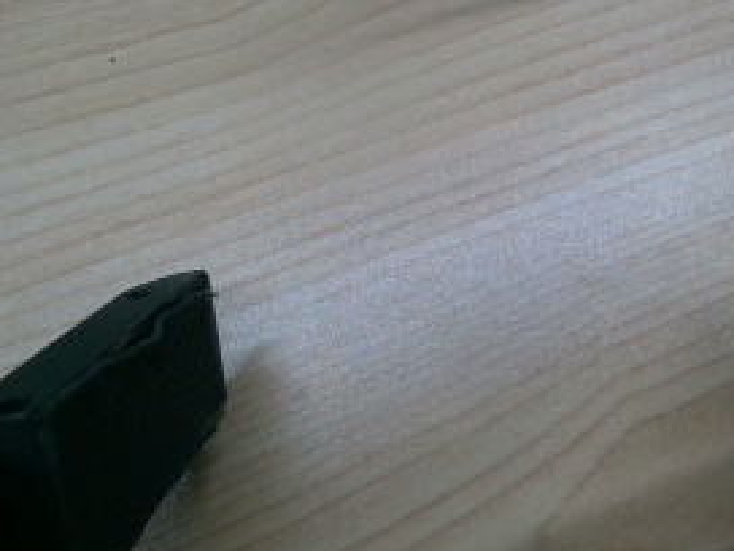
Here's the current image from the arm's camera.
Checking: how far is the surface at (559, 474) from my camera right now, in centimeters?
9.0 cm
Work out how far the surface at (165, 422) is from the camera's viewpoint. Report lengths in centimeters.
7.8 cm
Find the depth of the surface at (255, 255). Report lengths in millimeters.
113 mm
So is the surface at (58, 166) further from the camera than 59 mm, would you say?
yes
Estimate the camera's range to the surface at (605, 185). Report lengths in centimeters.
11.1 cm
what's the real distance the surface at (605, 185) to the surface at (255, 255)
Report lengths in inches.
2.7 in
